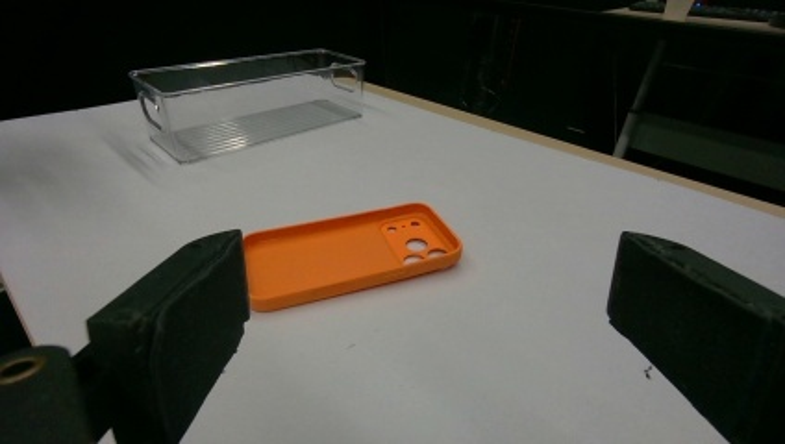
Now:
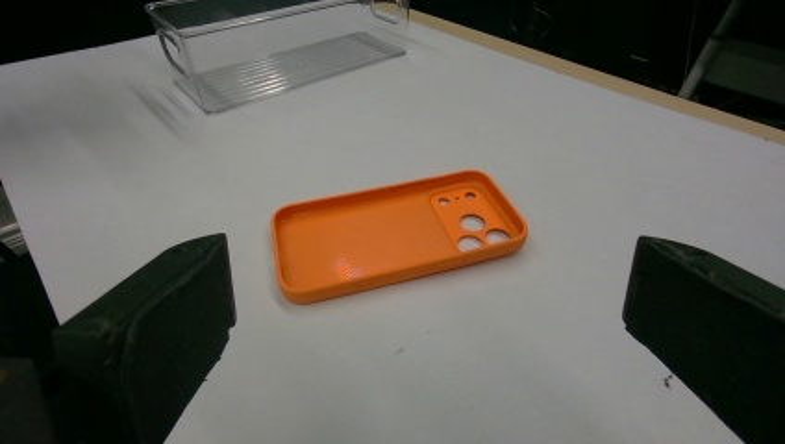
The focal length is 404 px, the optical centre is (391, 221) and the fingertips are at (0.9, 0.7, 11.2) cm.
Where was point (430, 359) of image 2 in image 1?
[378, 351]
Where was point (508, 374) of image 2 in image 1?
[447, 361]
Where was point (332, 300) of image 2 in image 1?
[291, 308]
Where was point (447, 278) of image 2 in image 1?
[393, 288]
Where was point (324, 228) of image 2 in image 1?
[286, 250]
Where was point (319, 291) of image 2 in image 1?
[280, 298]
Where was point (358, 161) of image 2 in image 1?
[317, 200]
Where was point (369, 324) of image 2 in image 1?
[324, 325]
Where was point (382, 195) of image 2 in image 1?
[337, 224]
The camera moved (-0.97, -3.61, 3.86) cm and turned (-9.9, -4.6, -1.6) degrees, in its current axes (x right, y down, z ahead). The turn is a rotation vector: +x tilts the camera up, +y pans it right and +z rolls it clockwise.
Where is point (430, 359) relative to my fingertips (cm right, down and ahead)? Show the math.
In image 1: (378, 351)
Lens distortion: small
With the camera's turn undone = (378, 351) rotated by (9.9, 4.6, 1.6) degrees = (408, 277)
Shift in y = 277 - 359 = -82 px
Pixels from centre = 277 - 221 = 56 px
Depth = (focal length * move down - pixels from centre * move ahead) / shift = (404 * (-3.61) - 56 * 3.86) / (-82) = (-1458.44 - 216.16) / (-82) = -1674.6 / (-82) = 20.4 cm
Right of the camera = (x - centre x) * depth / focal length = (430 - 391) * 20.4 / 404 = 2.0 cm
Down from the camera = (y - centre y) * depth / focal length = (359 - 221) * 20.4 / 404 = 7.0 cm
From the fingertips = (right, down, depth) - fingertips = (2.0, 7.0, 20.4) - (0.9, 0.7, 11.2) = (1.1, 6.3, 9.2) cm
Is that point where the fingertips would close? no
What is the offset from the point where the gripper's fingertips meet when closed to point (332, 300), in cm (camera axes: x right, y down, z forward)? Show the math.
In image 1: (291, 308)
Lens distortion: small
With the camera's turn undone = (291, 308) rotated by (9.9, 4.6, 1.6) degrees = (325, 234)
Shift in y = 234 - 300 = -66 px
Pixels from centre = 234 - 221 = 13 px
Depth = (focal length * move down - pixels from centre * move ahead) / shift = (404 * (-3.61) - 13 * 3.86) / (-66) = (-1458.44 - 50.18) / (-66) = -1508.62 / (-66) = 22.9 cm
Right of the camera = (x - centre x) * depth / focal length = (332 - 391) * 22.9 / 404 = -3.3 cm
Down from the camera = (y - centre y) * depth / focal length = (300 - 221) * 22.9 / 404 = 4.5 cm
From the fingertips = (right, down, depth) - fingertips = (-3.3, 4.5, 22.9) - (0.9, 0.7, 11.2) = (-4.2, 3.8, 11.7) cm
Is that point where the fingertips would close? no
